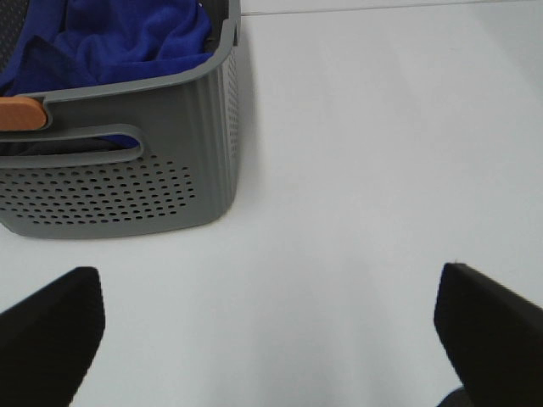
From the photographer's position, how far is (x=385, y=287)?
0.38 meters

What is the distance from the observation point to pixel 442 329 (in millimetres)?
119

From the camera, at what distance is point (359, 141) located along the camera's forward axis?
1.637 feet

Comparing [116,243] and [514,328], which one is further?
[116,243]

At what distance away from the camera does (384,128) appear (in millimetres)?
512

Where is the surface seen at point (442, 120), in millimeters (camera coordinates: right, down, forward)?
(213, -79, 519)

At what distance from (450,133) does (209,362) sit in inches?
14.68

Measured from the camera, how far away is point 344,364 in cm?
34.1

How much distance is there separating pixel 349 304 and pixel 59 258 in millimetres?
275

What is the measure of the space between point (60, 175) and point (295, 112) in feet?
0.96

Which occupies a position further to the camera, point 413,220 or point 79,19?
point 79,19

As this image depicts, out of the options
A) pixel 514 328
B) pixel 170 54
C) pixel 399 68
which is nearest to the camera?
pixel 514 328

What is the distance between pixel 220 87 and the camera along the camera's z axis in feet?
1.02

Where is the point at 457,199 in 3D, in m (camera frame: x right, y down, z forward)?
(0.197, 0.015, 0.443)

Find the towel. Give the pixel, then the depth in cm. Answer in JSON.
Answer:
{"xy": [128, 38], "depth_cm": 49.9}

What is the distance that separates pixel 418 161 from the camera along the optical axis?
1.567 ft

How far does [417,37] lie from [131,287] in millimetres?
531

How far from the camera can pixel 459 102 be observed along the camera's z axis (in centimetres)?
54.1
